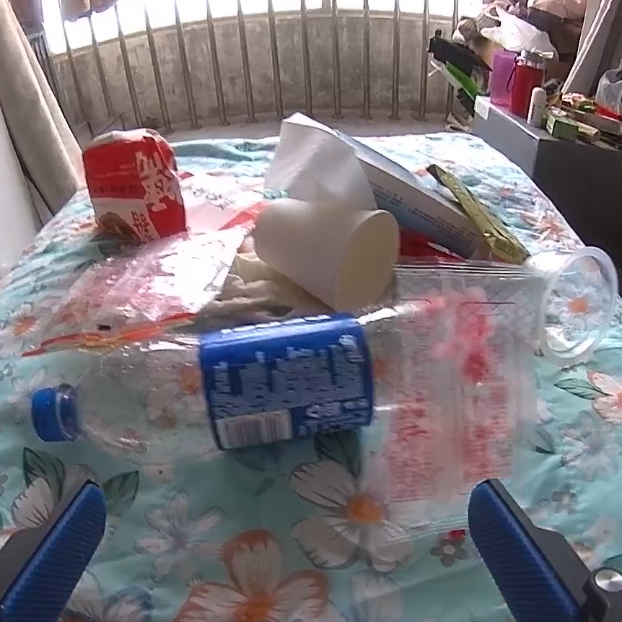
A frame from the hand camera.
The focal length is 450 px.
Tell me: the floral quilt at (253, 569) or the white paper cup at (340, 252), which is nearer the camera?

The floral quilt

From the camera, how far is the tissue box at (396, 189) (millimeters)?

Roughly 285 millimeters

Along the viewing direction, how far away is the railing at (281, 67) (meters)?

Roughly 1.845 meters

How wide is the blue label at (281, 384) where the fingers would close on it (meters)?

Roughly 0.078 meters

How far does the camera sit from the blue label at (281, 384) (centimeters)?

Roughly 20.2 centimeters

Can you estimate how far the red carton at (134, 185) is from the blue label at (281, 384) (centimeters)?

Roughly 24.1 centimeters

